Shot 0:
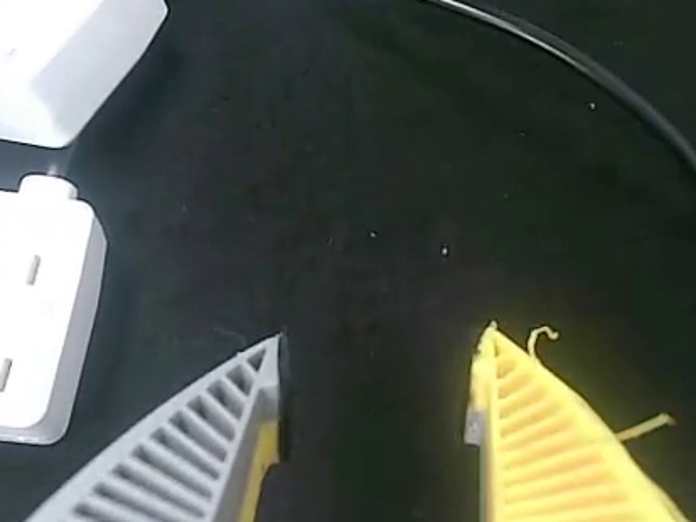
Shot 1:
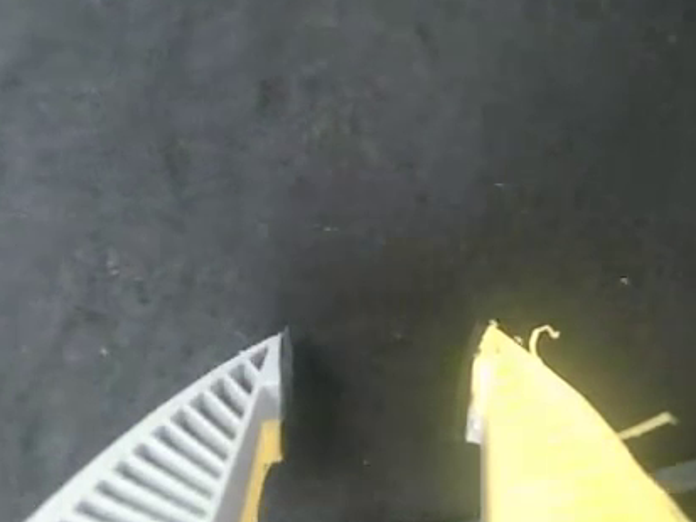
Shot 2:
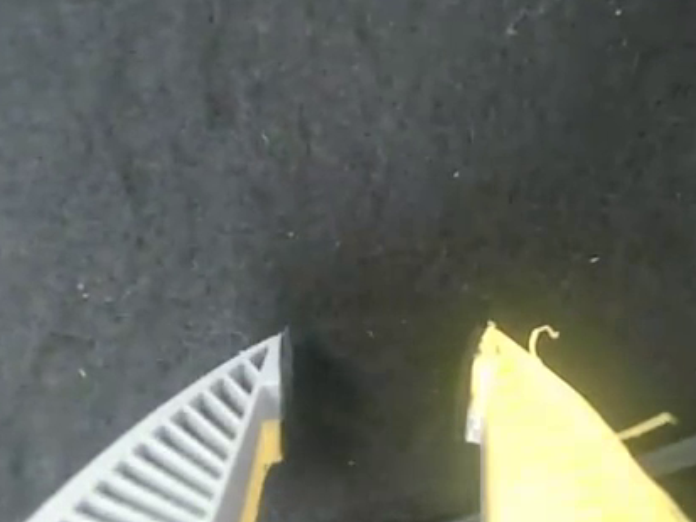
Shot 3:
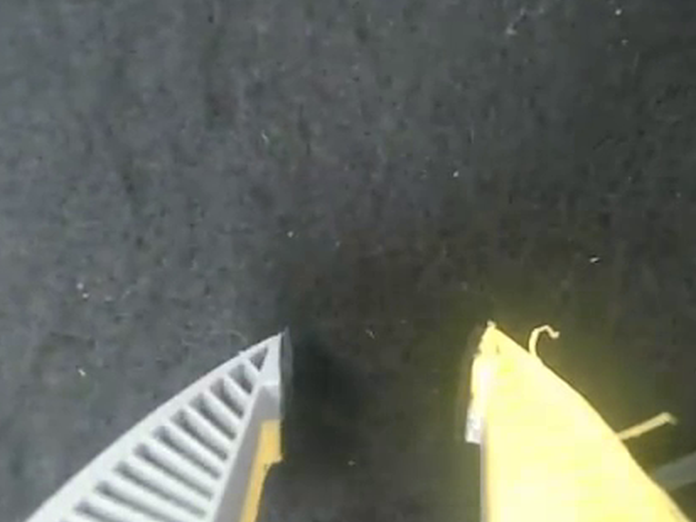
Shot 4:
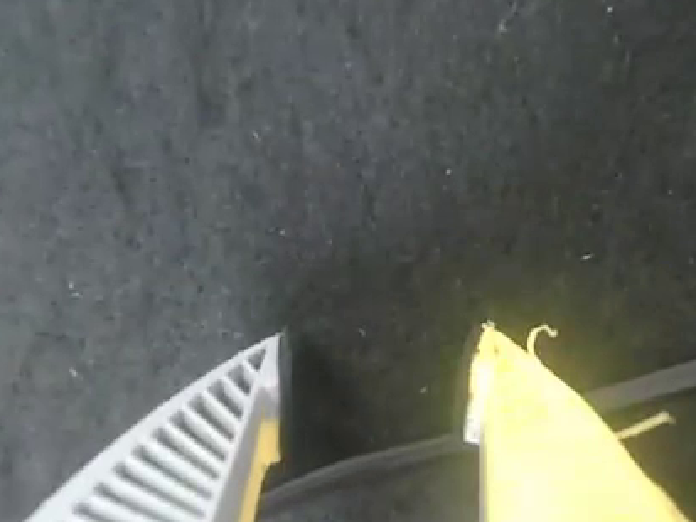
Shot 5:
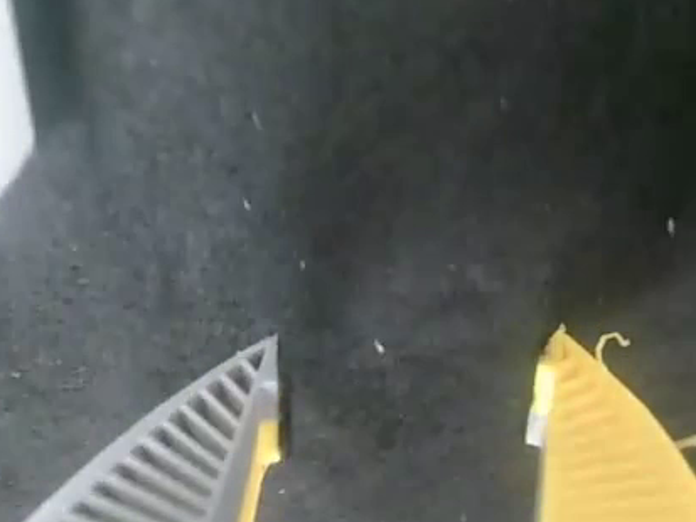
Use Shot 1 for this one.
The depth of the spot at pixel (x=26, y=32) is 5 inches.
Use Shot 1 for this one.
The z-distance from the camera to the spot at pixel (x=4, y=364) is 5 inches.
